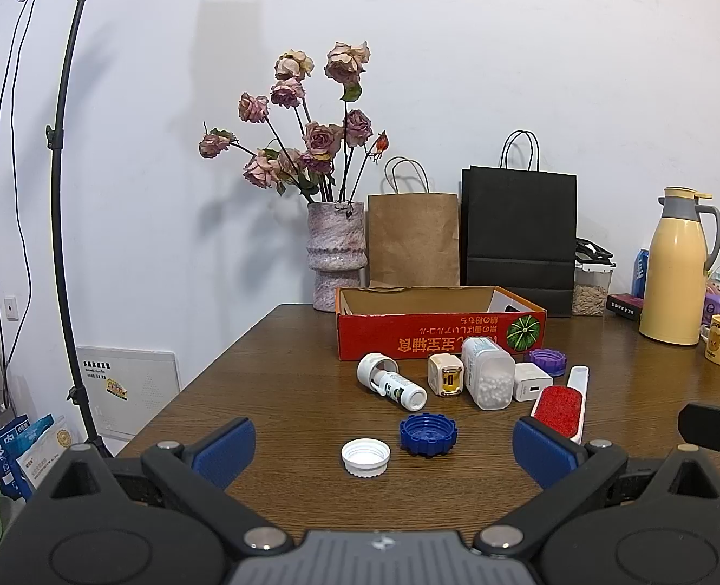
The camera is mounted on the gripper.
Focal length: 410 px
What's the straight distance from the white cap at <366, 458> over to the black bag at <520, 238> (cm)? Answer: 66 cm
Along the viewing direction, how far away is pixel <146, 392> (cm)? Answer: Roughly 110 cm.
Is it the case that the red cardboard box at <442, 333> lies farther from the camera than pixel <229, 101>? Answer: No.
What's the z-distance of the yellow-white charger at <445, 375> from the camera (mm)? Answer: About 460 mm.
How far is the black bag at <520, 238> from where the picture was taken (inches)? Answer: I'd estimate 32 in.
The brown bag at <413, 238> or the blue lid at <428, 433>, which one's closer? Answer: The blue lid sits closer.
